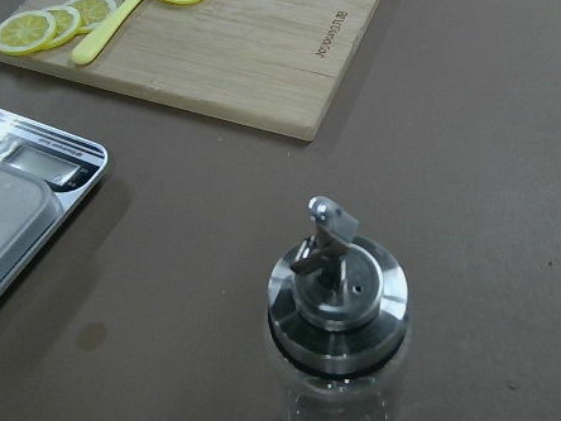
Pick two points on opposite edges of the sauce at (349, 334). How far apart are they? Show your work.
True size ≈ 5.0 cm
Edge pixels: (271, 334), (408, 334)
Size in pixels = 408 - 271 = 137 px
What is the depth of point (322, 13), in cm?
56.3
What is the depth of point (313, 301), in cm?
20.1
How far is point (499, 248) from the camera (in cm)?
41.3
